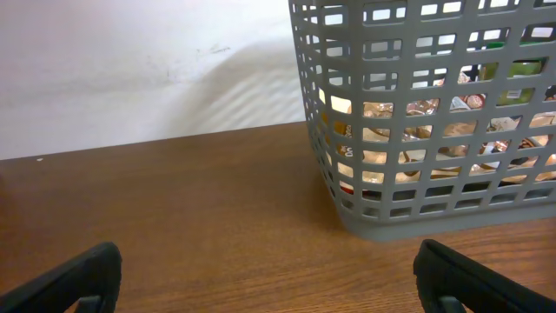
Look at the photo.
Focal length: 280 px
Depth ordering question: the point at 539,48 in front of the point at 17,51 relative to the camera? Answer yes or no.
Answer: yes
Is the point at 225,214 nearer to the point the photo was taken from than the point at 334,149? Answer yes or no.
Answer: no
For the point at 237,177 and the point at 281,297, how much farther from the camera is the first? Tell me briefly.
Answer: Close to 0.188 m.
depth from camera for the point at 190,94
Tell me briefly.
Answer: Roughly 0.580 m from the viewpoint.
